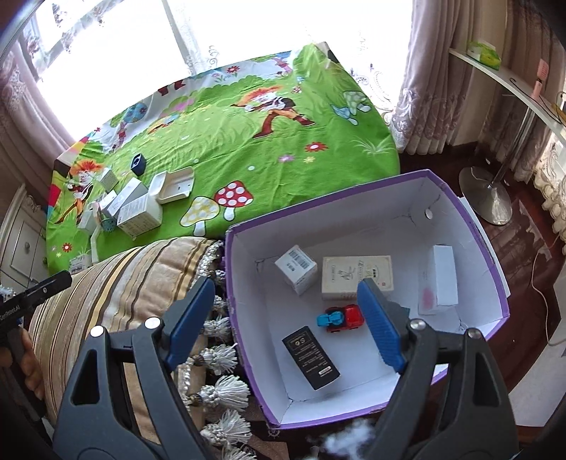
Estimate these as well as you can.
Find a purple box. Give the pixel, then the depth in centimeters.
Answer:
(470, 226), 21.1 centimeters
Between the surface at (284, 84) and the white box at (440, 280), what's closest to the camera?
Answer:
Of the white box at (440, 280) and the surface at (284, 84), the one nearer the lens is the white box at (440, 280).
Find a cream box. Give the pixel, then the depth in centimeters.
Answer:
(353, 276), 26.7 centimeters
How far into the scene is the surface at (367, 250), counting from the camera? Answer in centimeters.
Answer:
The distance from the camera to the surface at (367, 250) comes out to 33.2 centimeters.
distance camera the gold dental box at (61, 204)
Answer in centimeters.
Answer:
No gold dental box in view, so I can't say.
